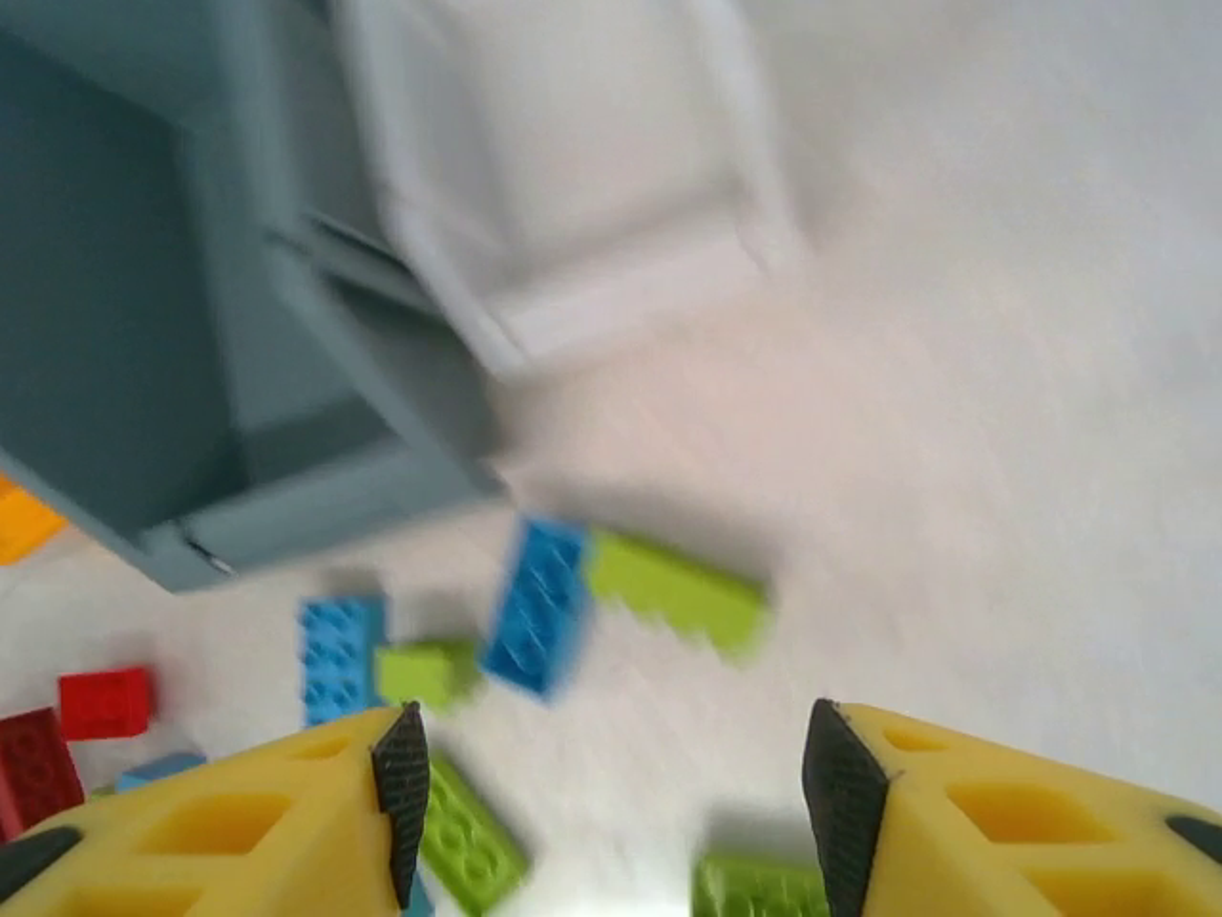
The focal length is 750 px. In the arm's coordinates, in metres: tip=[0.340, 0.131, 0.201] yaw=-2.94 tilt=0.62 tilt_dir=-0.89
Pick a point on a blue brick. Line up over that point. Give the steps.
Blue brick: pixel (541, 600)
Where the gripper would land: (767, 606)
Offset right in the picture ≈ -0.086 m
Offset up in the picture ≈ -0.001 m
Picture right, in the arm's axes = (cos(yaw), sin(yaw)) = (cos(-2.94), sin(-2.94)) = (-0.980, -0.200)
Picture up, in the arm's axes = (-sin(yaw), cos(yaw)) = (0.200, -0.980)
Move = offset right × picture right + offset up × picture up = -0.086 × (-0.980, -0.200) + (-0.001) × (0.200, -0.980) = (0.084, 0.018) m
New position = tip + move = (0.340, 0.131) + (0.084, 0.018) = (0.424, 0.149) m
Distance to move = √(0.084² + 0.018²) = 0.086 m
Lined up before moving (within 0.02 m)? 0.086 ≥ 0.02, so no
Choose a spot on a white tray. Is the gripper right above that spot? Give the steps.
White tray: pixel (571, 172)
Where the gripper would land: (767, 606)
Offset right in the picture ≈ -0.077 m
Offset up in the picture ≈ 0.172 m
Picture right, in the arm's axes = (cos(yaw), sin(yaw)) = (cos(-2.94), sin(-2.94)) = (-0.980, -0.200)
Picture up, in the arm's axes = (-sin(yaw), cos(yaw)) = (0.200, -0.980)
Move = offset right × picture right + offset up × picture up = -0.077 × (-0.980, -0.200) + 0.172 × (0.200, -0.980) = (0.110, -0.153) m
New position = tip + move = (0.340, 0.131) + (0.110, -0.153) = (0.450, -0.022) m
Distance to move = √(0.110² + (-0.153)²) = 0.188 m
Lined up (within 0.02 m)? 0.188 ≥ 0.02, so no
